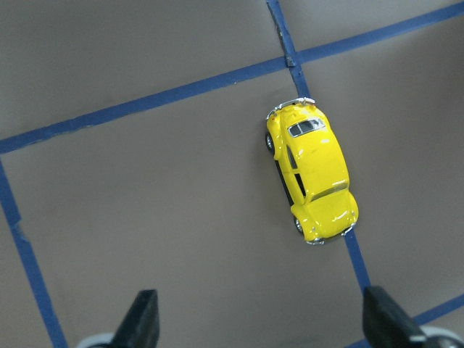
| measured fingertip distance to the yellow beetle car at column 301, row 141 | 0.12m. |
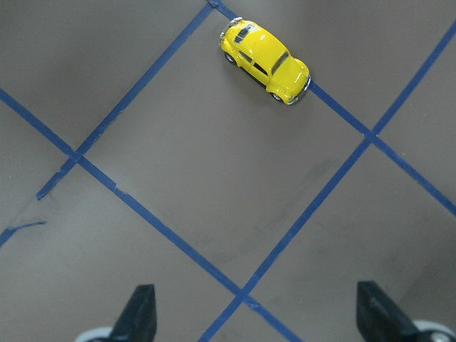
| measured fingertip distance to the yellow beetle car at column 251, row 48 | 0.27m. |
